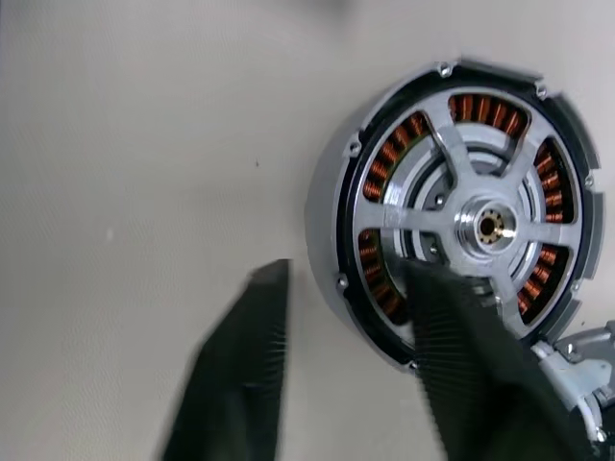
range to the spoked rotor near (485, 226) = 11 cm.
Distance (the spoked rotor near (485, 226), the motor housing near (327, 221)) = 5 cm.
pixel (90, 438) camera range = 11 cm.
est. distance pixel (501, 102) to pixel (209, 75) = 9 cm.
depth of the motor housing near (327, 221) = 11 cm.
